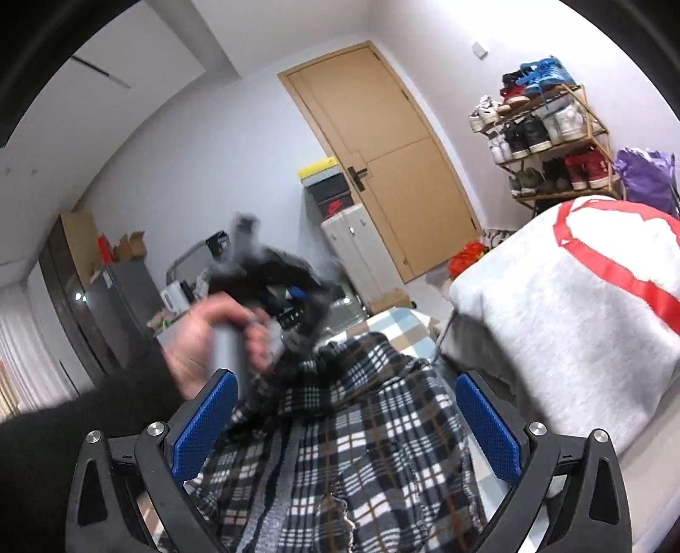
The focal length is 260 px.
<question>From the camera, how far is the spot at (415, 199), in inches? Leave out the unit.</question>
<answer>74.8</answer>
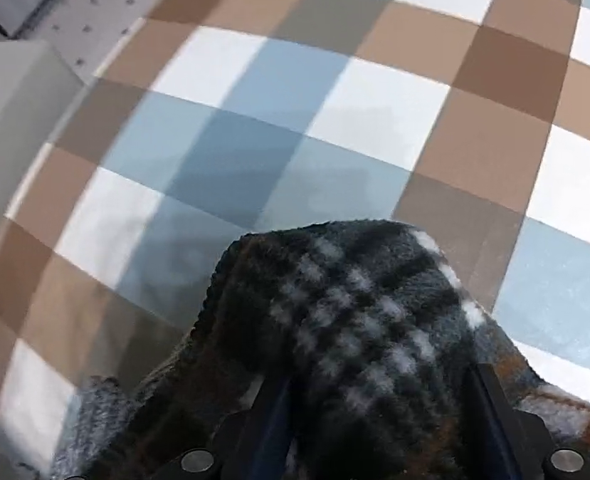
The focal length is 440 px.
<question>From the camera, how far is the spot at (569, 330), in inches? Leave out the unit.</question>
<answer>7.2</answer>
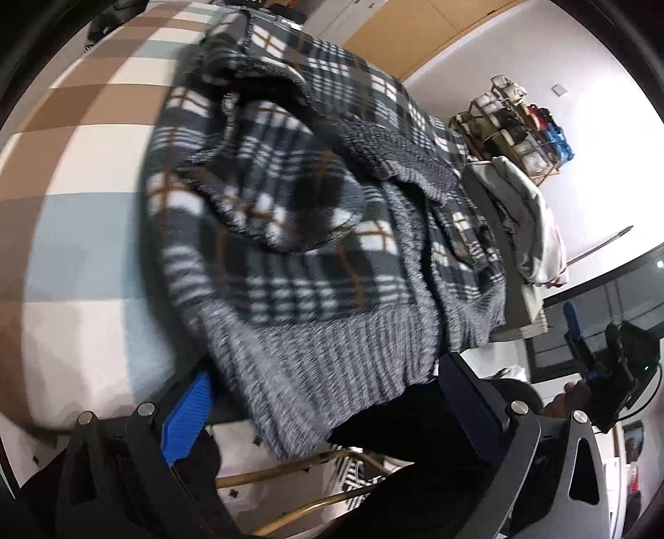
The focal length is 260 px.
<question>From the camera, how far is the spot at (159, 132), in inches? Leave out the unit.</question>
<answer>4.4</answer>
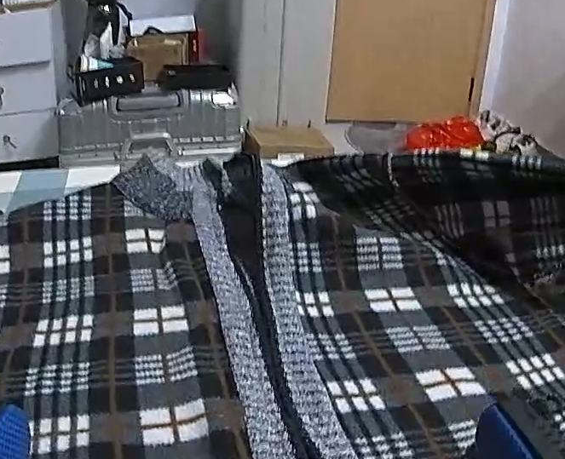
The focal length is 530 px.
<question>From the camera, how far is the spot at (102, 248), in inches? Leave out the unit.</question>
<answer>16.7</answer>
